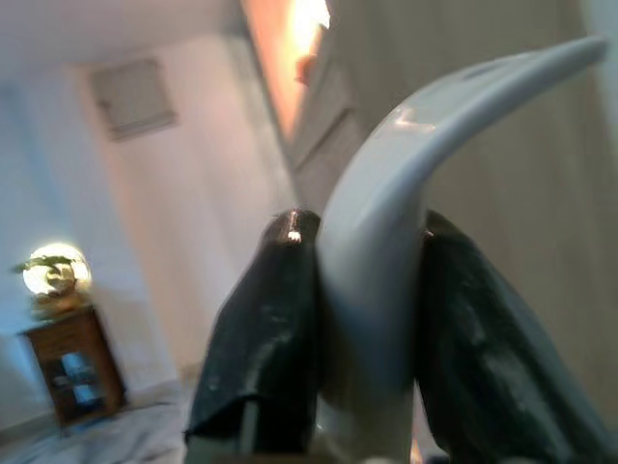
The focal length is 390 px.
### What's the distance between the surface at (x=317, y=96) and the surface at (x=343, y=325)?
My estimate is 0.995 m.

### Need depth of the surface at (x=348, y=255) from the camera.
About 0.066 m.

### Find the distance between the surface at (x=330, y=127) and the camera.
Roughly 0.969 m from the viewpoint.

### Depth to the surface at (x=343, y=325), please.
Roughly 0.068 m.

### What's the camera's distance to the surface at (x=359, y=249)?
0.064 m.

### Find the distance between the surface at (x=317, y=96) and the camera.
Close to 0.999 m.

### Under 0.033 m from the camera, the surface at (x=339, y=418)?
no

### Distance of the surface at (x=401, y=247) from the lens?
Roughly 0.063 m.

